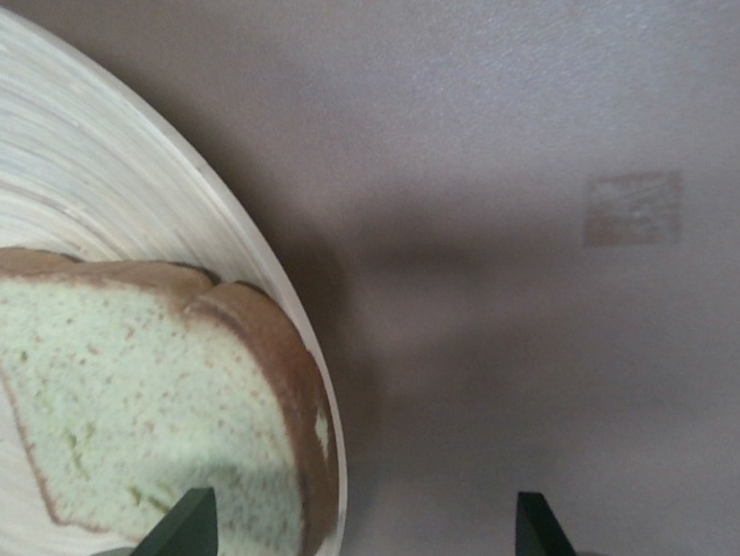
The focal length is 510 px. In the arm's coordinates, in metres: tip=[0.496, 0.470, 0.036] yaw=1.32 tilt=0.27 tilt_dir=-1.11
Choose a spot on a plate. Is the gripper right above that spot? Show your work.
Plate: at (90, 178)
Where the gripper would land: (399, 436)
Gap right in the picture ≈ -0.096 m
Gap up in the picture ≈ 0.101 m
Picture right, in the arm's axes = (cos(yaw), sin(yaw)) = (cos(1.32), sin(1.32)) = (0.248, 0.969)
Picture up, in the arm's axes = (-sin(yaw), cos(yaw)) = (-0.969, 0.248)
Move = gap right * picture right + gap up * picture up = -0.096 * (0.248, 0.969) + 0.101 * (-0.969, 0.248) = (-0.122, -0.068) m
New position = tip + move = (0.496, 0.470) + (-0.122, -0.068) = (0.374, 0.402) m
Distance to move = sqrt((-0.122)^2 + (-0.068)^2) = 0.140 m
Lined up (within 0.02 m)? 0.140 >= 0.02, so no
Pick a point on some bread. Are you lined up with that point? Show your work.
Bread: at (157, 381)
Where the gripper would land: (399, 436)
Gap right in the picture ≈ -0.067 m
Gap up in the picture ≈ 0.040 m
Picture right, in the arm's axes = (cos(yaw), sin(yaw)) = (cos(1.32), sin(1.32)) = (0.248, 0.969)
Picture up, in the arm's axes = (-sin(yaw), cos(yaw)) = (-0.969, 0.248)
Move = gap right * picture right + gap up * picture up = -0.067 * (0.248, 0.969) + 0.040 * (-0.969, 0.248) = (-0.055, -0.055) m
New position = tip + move = (0.496, 0.470) + (-0.055, -0.055) = (0.441, 0.415) m
Distance to move = sqrt((-0.055)^2 + (-0.055)^2) = 0.078 m
Lined up (within 0.02 m)? 0.078 >= 0.02, so no
